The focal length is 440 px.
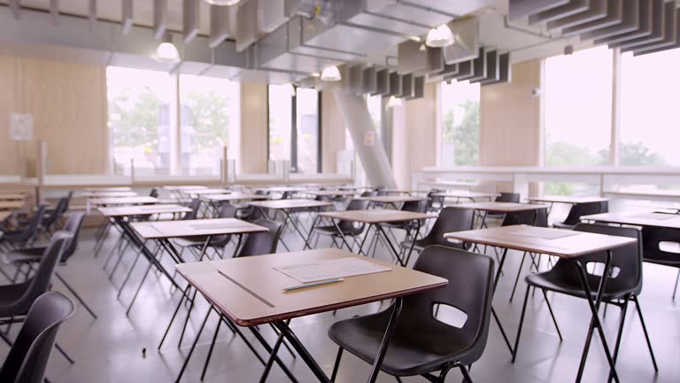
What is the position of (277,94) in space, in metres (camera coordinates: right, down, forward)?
(-1.84, -2.85, 12.95)

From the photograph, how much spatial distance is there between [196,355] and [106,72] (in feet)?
32.0

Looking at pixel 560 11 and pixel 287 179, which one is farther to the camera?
pixel 287 179

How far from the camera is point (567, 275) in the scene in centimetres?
284

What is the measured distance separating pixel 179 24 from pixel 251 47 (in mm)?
1493

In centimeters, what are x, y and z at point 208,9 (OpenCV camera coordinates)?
(-234, -323, 781)

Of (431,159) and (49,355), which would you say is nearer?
(49,355)

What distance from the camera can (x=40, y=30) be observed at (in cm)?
675

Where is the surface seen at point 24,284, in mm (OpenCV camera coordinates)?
(-1935, 567, 2695)

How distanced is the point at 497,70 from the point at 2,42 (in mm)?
8525

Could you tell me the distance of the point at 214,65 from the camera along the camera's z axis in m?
8.27

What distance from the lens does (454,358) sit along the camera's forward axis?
1674 mm

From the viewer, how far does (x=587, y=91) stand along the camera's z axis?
31.1 ft

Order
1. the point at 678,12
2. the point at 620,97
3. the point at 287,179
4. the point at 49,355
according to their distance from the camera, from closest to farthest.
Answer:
the point at 49,355, the point at 678,12, the point at 620,97, the point at 287,179

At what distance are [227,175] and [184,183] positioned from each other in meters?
1.04

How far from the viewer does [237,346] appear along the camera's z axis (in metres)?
2.96

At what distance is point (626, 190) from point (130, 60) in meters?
9.56

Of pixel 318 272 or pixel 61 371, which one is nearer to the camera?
pixel 318 272

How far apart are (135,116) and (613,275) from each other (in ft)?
35.5

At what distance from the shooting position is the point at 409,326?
2.02 m

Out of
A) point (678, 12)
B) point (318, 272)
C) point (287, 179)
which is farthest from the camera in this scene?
point (287, 179)

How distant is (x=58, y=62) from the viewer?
32.3 ft

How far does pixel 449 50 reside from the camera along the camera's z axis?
24.0 ft
